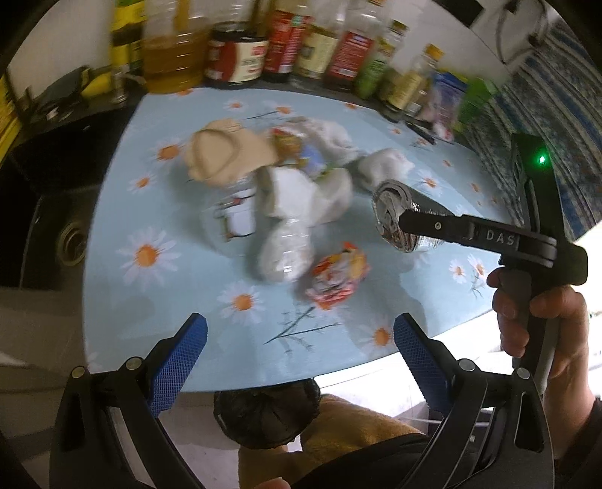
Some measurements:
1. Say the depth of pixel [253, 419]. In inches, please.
18.4 in.
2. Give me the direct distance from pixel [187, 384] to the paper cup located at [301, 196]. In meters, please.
0.195 m.
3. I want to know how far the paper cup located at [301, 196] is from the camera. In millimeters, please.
205 mm.
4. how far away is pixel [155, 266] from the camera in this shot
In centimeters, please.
18.4 cm.
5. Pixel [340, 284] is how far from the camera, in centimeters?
19.2 cm.
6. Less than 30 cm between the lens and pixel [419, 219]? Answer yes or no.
Yes.
